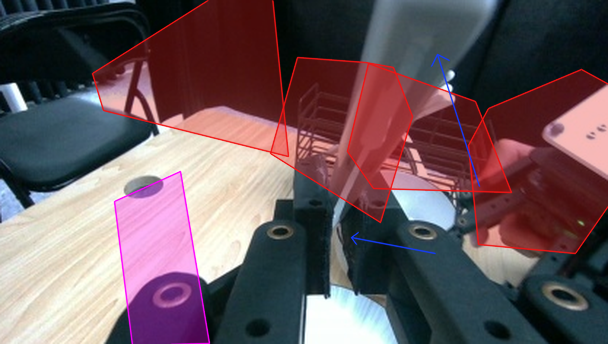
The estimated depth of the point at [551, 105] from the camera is 108 centimeters.
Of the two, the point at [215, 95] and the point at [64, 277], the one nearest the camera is the point at [64, 277].
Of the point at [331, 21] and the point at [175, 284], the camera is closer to the point at [175, 284].
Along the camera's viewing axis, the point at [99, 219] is 38 centimeters out.
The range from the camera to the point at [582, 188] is 19 centimeters.
